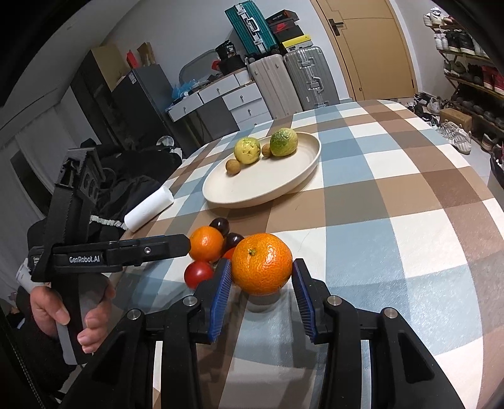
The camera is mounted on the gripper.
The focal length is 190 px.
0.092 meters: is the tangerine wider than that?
No.
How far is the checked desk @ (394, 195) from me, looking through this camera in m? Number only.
0.167
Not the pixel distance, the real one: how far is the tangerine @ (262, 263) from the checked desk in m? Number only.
0.158
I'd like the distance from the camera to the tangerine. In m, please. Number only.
0.108
